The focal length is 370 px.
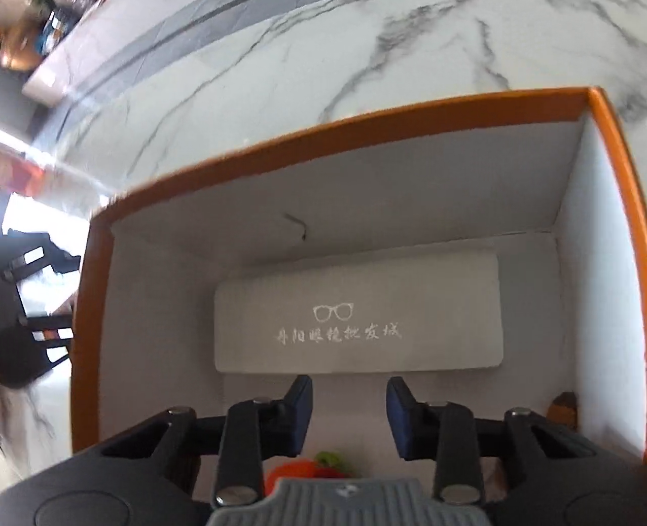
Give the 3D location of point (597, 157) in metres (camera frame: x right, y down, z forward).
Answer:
(0.078, -0.033, 0.086)

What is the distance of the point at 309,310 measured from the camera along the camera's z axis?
188 mm

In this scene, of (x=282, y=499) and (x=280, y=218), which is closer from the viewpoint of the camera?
(x=282, y=499)

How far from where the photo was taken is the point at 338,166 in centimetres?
12.5

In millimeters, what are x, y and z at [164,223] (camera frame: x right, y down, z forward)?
(-75, -20, 169)

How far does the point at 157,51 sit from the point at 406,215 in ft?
5.415

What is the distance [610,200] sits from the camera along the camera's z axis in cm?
8.3

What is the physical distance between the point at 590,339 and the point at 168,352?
0.666 feet

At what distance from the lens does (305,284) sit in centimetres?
19.2

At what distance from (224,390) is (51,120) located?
2619 millimetres

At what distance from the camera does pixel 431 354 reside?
16.1 cm

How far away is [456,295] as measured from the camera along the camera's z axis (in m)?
0.162

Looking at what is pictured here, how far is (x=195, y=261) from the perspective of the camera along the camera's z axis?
22.0 centimetres

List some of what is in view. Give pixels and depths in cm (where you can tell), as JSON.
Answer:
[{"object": "orange box", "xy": [629, 237], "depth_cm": 7.3}, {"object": "glasses case", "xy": [359, 327]}]

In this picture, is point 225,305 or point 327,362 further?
point 225,305

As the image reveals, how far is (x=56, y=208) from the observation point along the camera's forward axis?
446mm

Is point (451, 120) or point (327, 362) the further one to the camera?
point (327, 362)

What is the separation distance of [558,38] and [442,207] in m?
0.185
